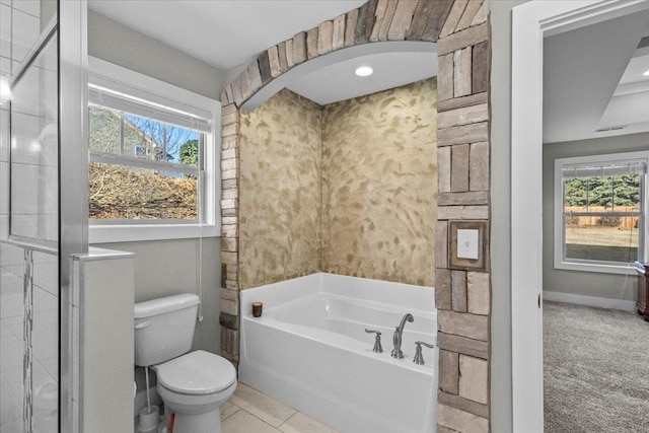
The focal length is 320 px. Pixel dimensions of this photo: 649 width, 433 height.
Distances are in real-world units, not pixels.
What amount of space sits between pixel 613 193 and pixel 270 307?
501cm

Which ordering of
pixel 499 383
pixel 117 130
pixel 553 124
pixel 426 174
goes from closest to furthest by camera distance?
pixel 499 383 < pixel 117 130 < pixel 426 174 < pixel 553 124

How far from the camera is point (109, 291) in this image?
1.01 metres

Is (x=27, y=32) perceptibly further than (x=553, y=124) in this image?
No

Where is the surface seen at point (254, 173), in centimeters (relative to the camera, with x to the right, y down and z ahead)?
(-59, -36, 271)

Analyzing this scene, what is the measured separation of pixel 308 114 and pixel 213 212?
1472 millimetres

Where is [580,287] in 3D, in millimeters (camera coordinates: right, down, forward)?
(3684, 1021, 4652)

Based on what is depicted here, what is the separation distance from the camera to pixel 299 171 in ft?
10.5

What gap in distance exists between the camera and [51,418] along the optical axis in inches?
40.3

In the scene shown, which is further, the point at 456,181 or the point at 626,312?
the point at 626,312

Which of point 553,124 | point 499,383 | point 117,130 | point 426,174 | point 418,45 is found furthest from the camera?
point 553,124

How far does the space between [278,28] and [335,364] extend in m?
2.14

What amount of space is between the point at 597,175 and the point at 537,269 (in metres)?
4.58

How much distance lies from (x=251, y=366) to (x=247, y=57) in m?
2.33

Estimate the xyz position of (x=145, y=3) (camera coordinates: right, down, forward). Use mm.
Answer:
(-1009, -1200, 1822)

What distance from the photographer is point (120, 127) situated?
2.10 meters

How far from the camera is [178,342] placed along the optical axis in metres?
2.08

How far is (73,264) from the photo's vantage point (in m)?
0.96

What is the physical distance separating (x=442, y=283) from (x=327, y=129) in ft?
7.88

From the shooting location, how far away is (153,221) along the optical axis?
7.38 ft

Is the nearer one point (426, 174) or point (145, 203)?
point (145, 203)

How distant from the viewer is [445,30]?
4.84 feet

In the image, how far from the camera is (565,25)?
1274 millimetres
